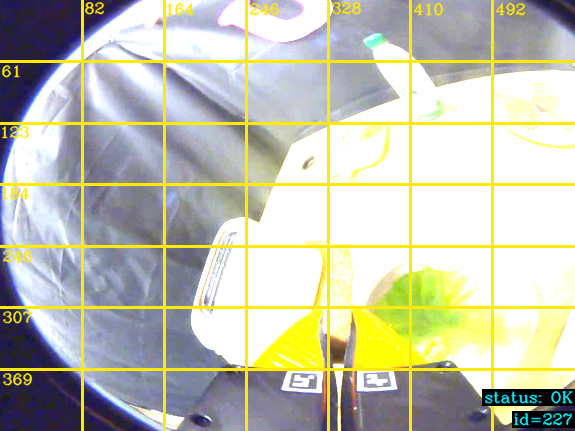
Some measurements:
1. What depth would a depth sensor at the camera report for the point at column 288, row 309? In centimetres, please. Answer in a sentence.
The distance between the lens and the point at column 288, row 309 is 30.8 centimetres.
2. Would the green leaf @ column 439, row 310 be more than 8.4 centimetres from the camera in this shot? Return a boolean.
true
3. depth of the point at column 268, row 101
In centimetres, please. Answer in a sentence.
Seen from the camera, the point at column 268, row 101 lies at a depth of 67.3 centimetres.
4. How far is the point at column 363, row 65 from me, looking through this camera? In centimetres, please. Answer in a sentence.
Relative to the camera, the point at column 363, row 65 sits at a depth of 45.5 centimetres.
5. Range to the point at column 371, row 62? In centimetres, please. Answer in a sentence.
Looking through the camera, the point at column 371, row 62 is about 43.8 centimetres away.
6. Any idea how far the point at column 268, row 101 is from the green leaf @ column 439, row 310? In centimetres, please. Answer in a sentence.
The actual distance between the point at column 268, row 101 and the green leaf @ column 439, row 310 is close to 77.8 centimetres.
